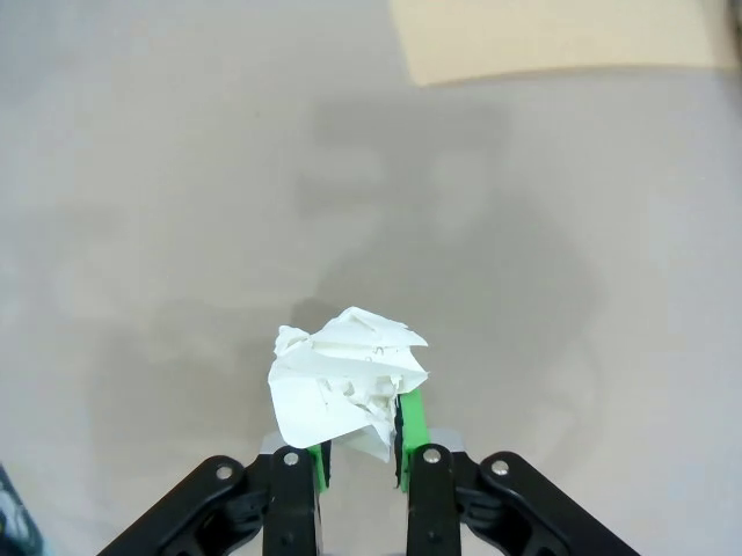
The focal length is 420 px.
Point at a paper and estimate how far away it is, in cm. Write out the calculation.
Location: (336, 379)
Edges: (271, 369), (411, 390)
Size in the image = sqrt((411 - 271)^2 + (390 - 369)^2) = 142 px
Real size: about 4.4 cm
Distance from the camera = focal length * real size / size in the image = 420 * 4.4 / 142 = 13.0 cm
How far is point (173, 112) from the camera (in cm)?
16.3
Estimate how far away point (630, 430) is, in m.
0.191
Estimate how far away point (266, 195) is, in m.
0.171
